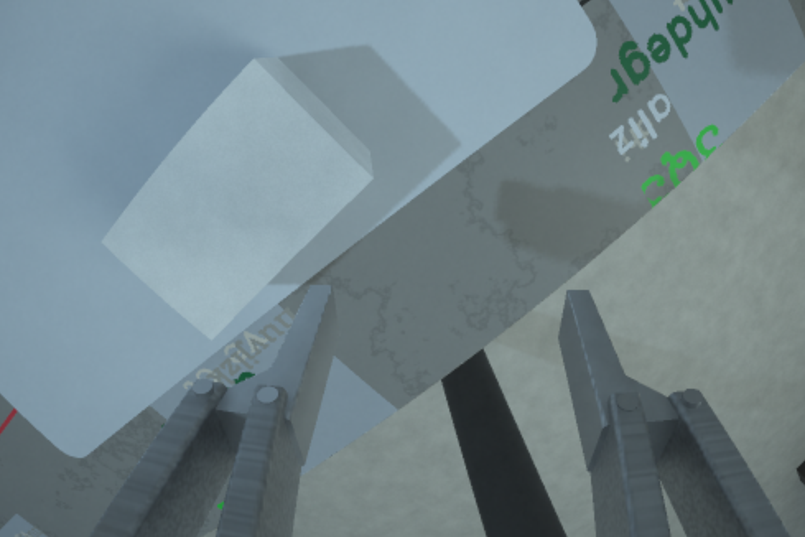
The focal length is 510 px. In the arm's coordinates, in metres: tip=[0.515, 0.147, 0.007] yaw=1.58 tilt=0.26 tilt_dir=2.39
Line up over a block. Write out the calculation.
Block: at (239, 195)
Going straight down, the gripper lands at: (410, 205)
Error right in the picture ~ -0.065 m
Error up in the picture ~ 0.022 m
Picture right, in the arm's axes = (cos(yaw), sin(yaw)) = (cos(1.58), sin(1.58)) = (-0.009, 1.000)
Picture up, in the arm's axes = (-sin(yaw), cos(yaw)) = (-1.000, -0.009)
Move = error right * picture right + error up * picture up = -0.065 * (-0.009, 1.000) + 0.022 * (-1.000, -0.009) = (-0.021, -0.065) m
Goal = tip + move = (0.515, 0.147) + (-0.021, -0.065) = (0.494, 0.082) m
Length of the move = sqrt((-0.021)**2 + (-0.065)**2) = 0.068 m
Lined up before moving (within 0.02 m)? 0.068 >= 0.02, so no
